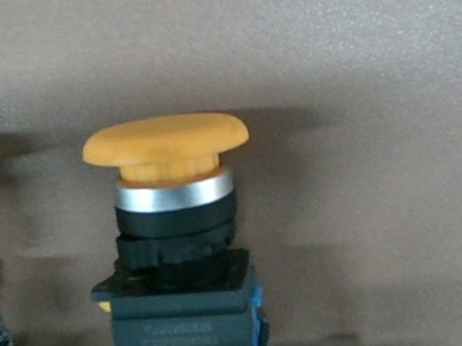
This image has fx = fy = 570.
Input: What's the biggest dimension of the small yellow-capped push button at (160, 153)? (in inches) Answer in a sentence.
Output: The longest visible dimension of the small yellow-capped push button at (160, 153) is 1.5 inches.
